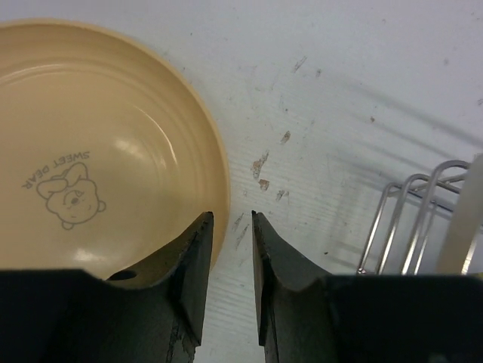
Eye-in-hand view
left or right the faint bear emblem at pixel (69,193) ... left
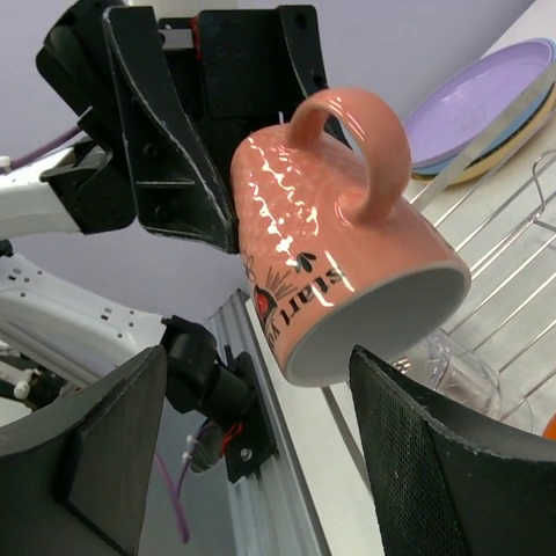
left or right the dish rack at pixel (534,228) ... right
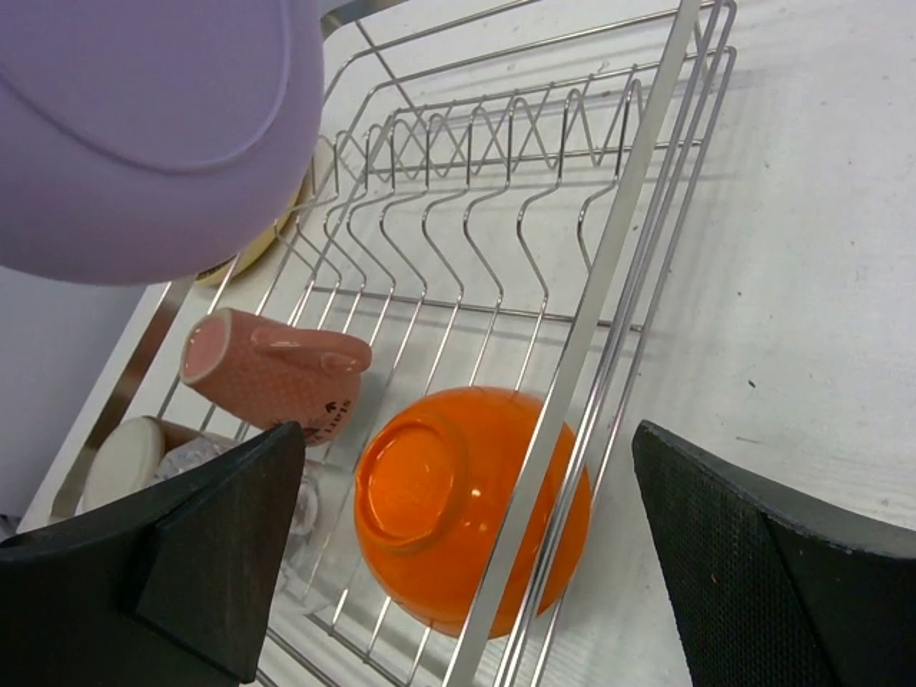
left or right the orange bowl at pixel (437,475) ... left
